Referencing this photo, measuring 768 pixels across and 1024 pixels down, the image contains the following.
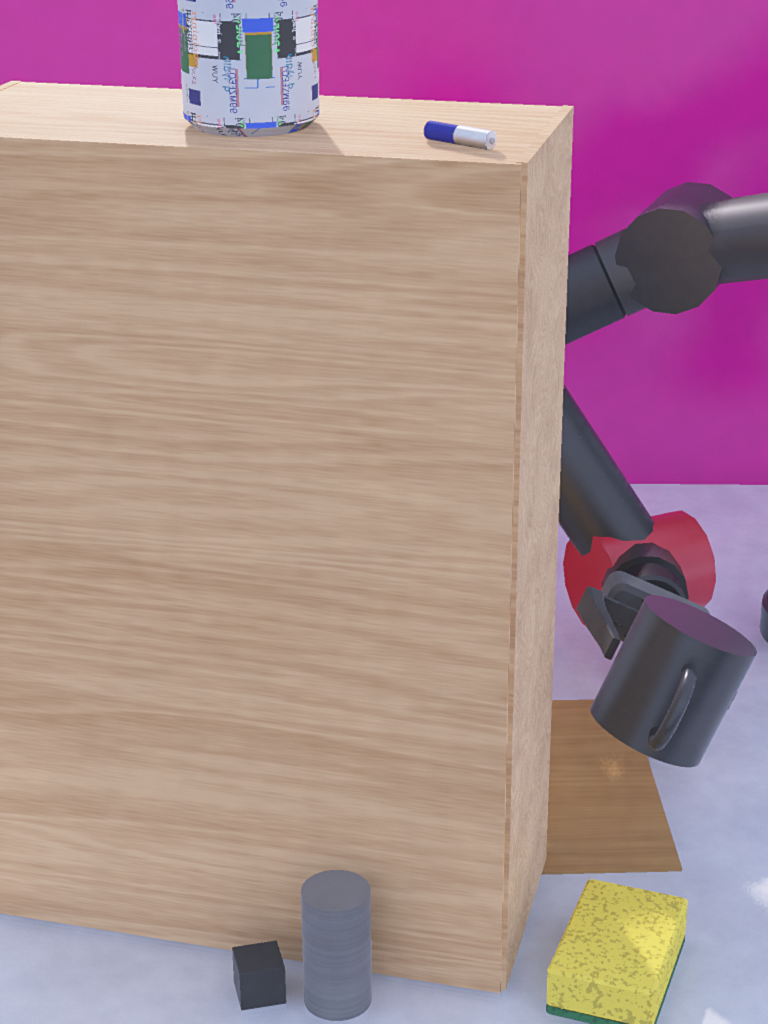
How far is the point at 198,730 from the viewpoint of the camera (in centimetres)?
115.3

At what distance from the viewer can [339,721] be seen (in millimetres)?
1124

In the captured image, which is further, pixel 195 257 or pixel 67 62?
pixel 67 62

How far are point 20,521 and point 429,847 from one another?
12.86 inches

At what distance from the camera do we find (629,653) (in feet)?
4.11

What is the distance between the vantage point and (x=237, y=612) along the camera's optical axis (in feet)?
3.65

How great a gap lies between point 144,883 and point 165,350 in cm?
37.9

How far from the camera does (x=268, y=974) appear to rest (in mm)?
1158

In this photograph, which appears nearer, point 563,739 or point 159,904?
point 159,904

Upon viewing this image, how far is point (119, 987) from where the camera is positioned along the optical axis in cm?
118.7

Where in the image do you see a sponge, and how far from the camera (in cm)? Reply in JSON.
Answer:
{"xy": [616, 955], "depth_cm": 115.9}

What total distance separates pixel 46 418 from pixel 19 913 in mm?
373

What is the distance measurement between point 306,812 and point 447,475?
10.14 inches

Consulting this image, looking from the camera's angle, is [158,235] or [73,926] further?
[73,926]

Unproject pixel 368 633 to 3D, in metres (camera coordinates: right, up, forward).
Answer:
(-0.009, -0.073, 1.094)

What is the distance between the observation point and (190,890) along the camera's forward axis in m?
1.21

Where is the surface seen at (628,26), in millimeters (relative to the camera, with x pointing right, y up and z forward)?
(236, 470, 1758)

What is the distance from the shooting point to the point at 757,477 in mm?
1943

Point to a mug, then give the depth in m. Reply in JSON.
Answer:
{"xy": [672, 681], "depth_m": 1.230}
